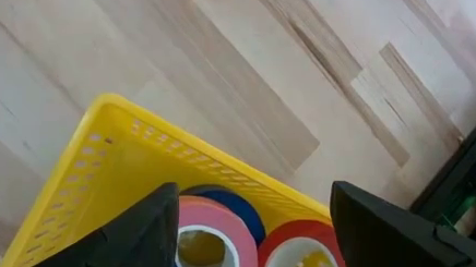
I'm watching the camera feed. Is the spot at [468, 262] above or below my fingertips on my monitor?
Below
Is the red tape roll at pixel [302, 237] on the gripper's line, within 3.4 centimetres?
Nope
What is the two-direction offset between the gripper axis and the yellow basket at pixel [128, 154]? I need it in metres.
left by 0.068 / down by 0.022
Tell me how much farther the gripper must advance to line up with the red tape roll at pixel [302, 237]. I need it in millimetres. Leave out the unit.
55
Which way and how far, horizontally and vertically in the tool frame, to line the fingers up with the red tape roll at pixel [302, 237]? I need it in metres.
right by 0.026 / down by 0.051
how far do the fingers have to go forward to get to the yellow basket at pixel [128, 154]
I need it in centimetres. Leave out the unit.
9.2
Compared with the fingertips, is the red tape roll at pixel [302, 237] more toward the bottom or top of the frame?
Bottom
